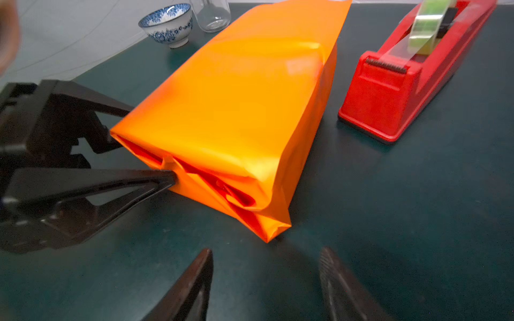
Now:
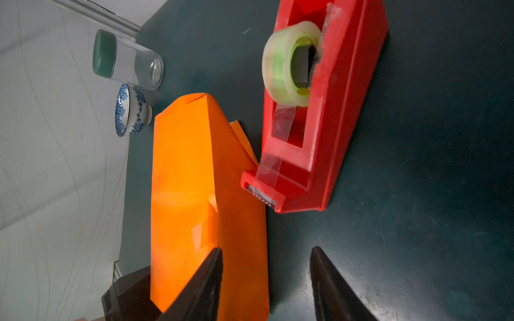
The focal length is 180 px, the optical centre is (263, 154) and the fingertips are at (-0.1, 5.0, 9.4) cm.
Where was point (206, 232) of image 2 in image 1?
[311, 68]
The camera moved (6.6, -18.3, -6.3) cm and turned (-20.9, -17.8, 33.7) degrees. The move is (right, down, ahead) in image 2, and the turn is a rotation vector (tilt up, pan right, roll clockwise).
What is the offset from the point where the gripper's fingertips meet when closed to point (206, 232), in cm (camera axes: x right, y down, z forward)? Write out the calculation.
Match in image 1: (311, 68)
Lens distortion: small
With the camera's turn undone = (311, 68) rotated by (20.9, 17.8, -33.7) degrees = (292, -91)
Disparity in y = -91 - 232 = -323 px
Pixels from centre = -91 - 154 = -245 px
Depth = (focal length * move down - pixels from centre * move ahead) / disparity = (180 * (-18.3) - (-245) * (-6.3)) / (-323) = (-3294 - 1543.5) / (-323) = -4837.5 / (-323) = 15.0 cm
Right of the camera ≈ -4.7 cm
Down from the camera ≈ 6.1 cm
From the fingertips = (right, down, depth) - fingertips = (-4.7, 6.1, 15.0) - (-0.1, 5.0, 9.4) = (-4.6, 1.1, 5.6) cm
Would closing now pinch that exact spot? no
